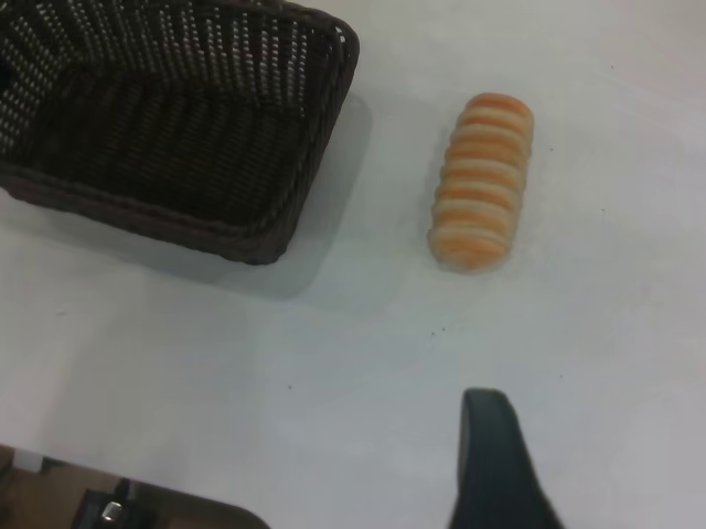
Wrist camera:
Input: Does the bread have a width smaller than 40 millimeters?
(a) Yes
(b) No
Output: (b) No
Input: Camera stays still; the bread moves. Right or left to be horizontally centred?
(a) right
(b) left
Output: (b) left
Input: What should the robot do to move the basket at <166, 109> to where the bread at <481, 180> is? Give the distances along the camera's left/right, up/down and forward/back.
(a) 253 millimeters left, 71 millimeters up, 85 millimeters back
(b) 253 millimeters left, 71 millimeters down, 85 millimeters back
(c) 253 millimeters right, 71 millimeters up, 85 millimeters back
(d) 253 millimeters right, 71 millimeters down, 85 millimeters back
Output: (d) 253 millimeters right, 71 millimeters down, 85 millimeters back
